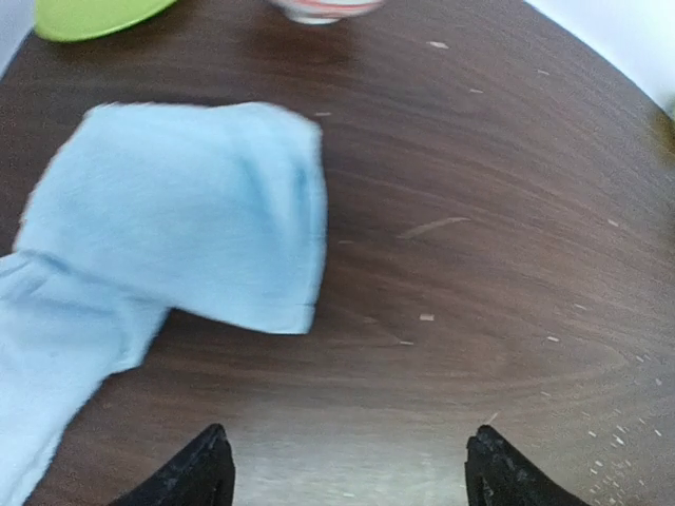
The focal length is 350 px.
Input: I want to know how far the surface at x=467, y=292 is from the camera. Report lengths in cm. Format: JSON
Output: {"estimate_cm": 23.5}
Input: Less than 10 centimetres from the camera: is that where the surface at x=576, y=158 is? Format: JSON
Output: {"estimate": false}
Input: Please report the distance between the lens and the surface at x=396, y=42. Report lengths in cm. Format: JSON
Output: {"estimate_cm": 25.8}
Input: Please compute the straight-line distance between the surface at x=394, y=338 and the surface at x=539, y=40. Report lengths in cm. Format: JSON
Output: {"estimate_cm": 38.6}
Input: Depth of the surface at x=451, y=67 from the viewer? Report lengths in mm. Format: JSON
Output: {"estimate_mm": 269}
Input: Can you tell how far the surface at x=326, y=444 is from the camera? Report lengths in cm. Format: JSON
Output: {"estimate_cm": 19.4}
